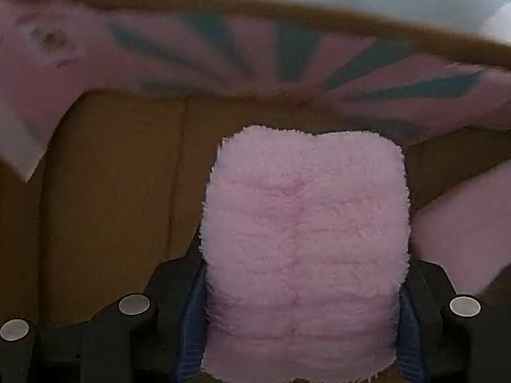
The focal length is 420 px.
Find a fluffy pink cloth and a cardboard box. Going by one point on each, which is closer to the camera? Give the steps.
Fluffy pink cloth: at (306, 219), depth: about 9.7 cm
Cardboard box: at (47, 250), depth: about 20.7 cm
Depths: 9.7 < 20.7
Closer to the camera: fluffy pink cloth
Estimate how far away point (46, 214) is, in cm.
21.2
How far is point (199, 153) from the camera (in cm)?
22.9
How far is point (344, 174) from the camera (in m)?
0.10
